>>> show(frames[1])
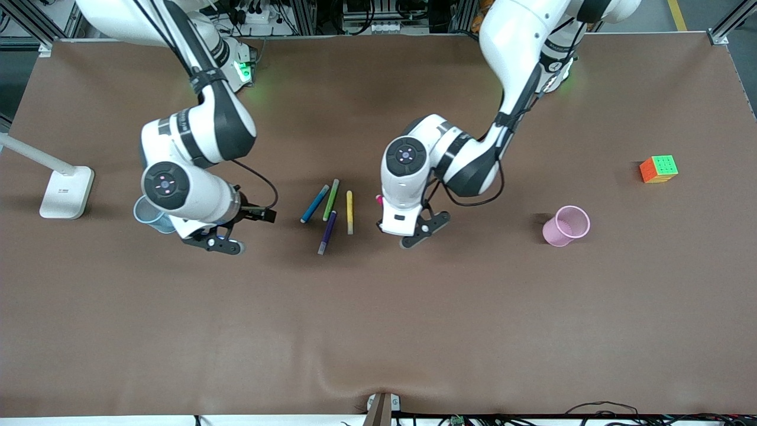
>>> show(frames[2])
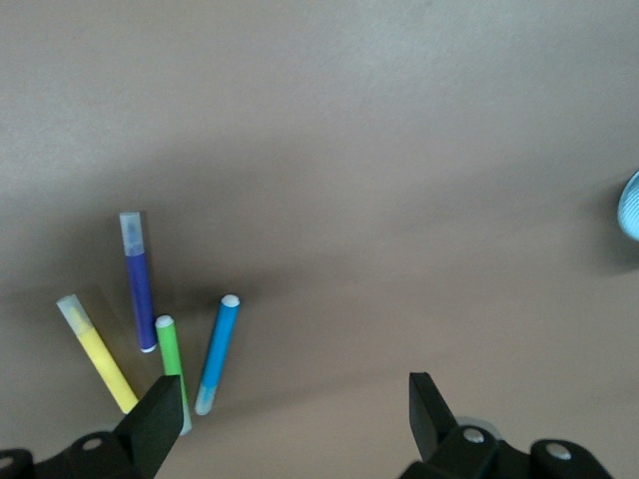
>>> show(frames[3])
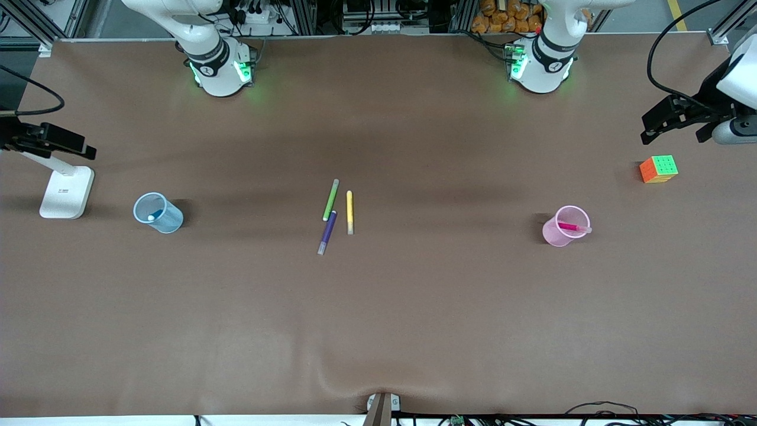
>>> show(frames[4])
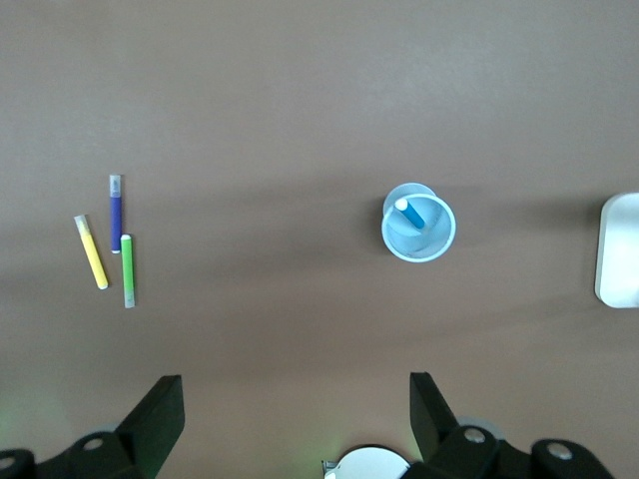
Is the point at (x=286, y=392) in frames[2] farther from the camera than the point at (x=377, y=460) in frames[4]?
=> no
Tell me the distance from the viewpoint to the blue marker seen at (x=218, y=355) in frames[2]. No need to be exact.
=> 359 mm
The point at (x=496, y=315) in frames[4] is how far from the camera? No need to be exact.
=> 600 mm
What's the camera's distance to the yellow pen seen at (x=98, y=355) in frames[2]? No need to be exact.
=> 350 mm
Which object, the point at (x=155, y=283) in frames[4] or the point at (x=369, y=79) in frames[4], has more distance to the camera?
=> the point at (x=155, y=283) in frames[4]
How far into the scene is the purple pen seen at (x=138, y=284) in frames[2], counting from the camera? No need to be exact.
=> 329 mm
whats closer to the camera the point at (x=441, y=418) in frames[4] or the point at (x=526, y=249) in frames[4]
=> the point at (x=441, y=418) in frames[4]
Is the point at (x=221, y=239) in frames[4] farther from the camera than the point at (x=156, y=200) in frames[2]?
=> yes
